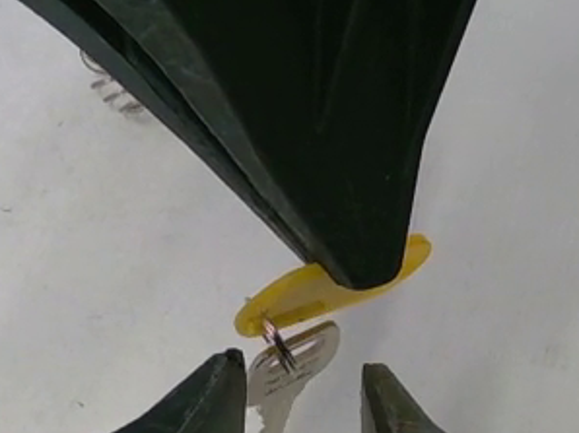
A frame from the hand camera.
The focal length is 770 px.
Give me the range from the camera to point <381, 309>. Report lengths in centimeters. 28.8 cm
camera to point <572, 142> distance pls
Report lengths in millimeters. 316 mm
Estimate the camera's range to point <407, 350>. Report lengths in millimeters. 276 mm
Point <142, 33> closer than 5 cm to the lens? no
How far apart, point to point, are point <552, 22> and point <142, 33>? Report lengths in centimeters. 30.2 cm
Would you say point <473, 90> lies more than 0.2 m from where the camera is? yes
